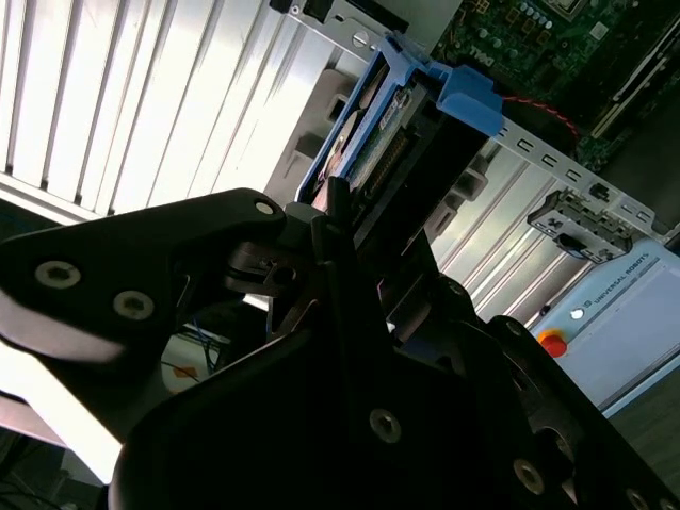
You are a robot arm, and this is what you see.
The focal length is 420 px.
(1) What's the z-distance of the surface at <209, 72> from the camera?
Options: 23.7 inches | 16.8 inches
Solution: 16.8 inches
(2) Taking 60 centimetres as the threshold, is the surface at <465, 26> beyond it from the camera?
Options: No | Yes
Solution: No
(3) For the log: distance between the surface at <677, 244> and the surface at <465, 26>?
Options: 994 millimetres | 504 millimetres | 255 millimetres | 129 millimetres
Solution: 255 millimetres
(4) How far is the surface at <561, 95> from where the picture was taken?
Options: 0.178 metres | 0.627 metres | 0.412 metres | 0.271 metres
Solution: 0.412 metres
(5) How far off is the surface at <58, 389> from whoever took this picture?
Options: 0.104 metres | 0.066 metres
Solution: 0.066 metres
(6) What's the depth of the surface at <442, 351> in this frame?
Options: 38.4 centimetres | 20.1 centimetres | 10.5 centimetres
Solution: 10.5 centimetres
